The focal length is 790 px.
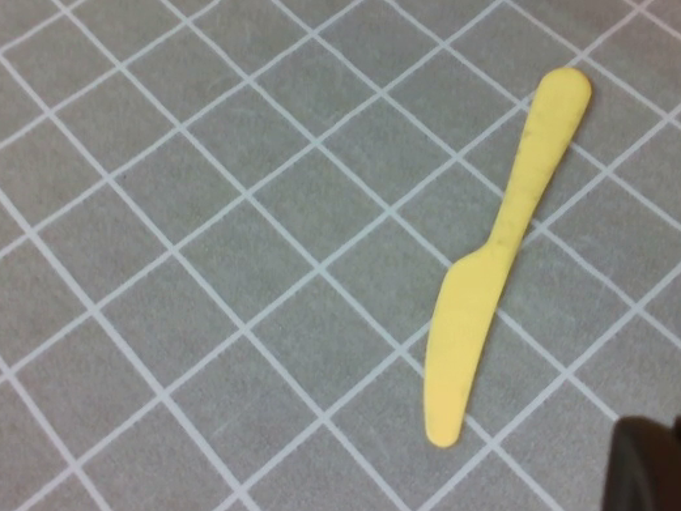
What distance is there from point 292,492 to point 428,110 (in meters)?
0.172

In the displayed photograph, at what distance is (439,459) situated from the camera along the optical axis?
11.03 inches

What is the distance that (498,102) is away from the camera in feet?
1.144

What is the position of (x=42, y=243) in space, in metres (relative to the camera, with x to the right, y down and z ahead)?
(-0.123, -0.005, 0.331)

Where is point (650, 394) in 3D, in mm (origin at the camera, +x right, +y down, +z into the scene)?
(112, 50, 286)

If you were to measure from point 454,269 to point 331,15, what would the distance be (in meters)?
0.146

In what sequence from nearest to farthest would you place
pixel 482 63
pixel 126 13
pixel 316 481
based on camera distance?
pixel 316 481 → pixel 482 63 → pixel 126 13

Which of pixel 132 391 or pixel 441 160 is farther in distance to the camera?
pixel 441 160

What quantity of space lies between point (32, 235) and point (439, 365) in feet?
0.580

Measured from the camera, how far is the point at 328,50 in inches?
14.51

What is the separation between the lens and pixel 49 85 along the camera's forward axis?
1.212 ft

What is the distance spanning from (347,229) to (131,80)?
5.04 inches

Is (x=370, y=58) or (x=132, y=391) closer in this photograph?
(x=132, y=391)

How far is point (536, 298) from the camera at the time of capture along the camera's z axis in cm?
30.5

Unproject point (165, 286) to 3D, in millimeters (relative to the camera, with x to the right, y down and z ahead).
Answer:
(-70, 13, 319)

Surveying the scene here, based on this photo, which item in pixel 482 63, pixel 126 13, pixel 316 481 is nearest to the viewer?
pixel 316 481

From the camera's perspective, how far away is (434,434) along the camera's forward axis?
0.284 m

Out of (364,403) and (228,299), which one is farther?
(228,299)

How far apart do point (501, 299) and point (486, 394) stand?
3.8 cm

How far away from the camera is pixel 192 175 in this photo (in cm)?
34.2

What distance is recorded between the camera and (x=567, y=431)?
281 mm

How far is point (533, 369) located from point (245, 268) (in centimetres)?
12.0

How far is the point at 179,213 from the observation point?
1.096ft
